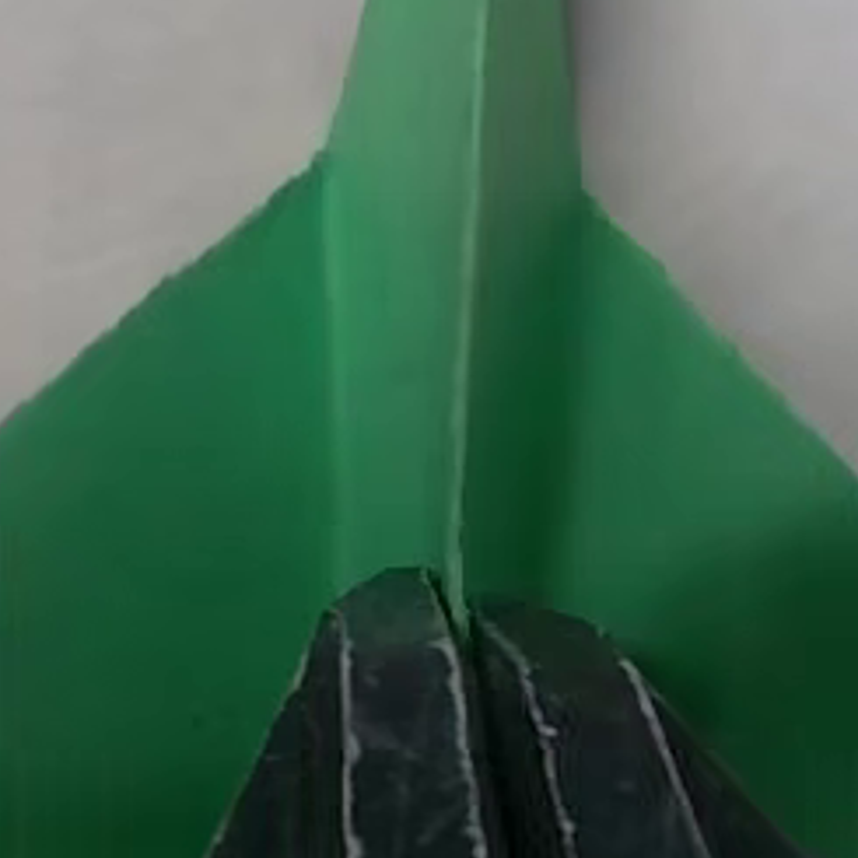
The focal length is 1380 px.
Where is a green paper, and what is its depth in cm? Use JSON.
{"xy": [555, 471], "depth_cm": 11.0}
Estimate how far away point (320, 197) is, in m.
0.12
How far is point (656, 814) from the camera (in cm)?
6.7
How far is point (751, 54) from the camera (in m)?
0.12
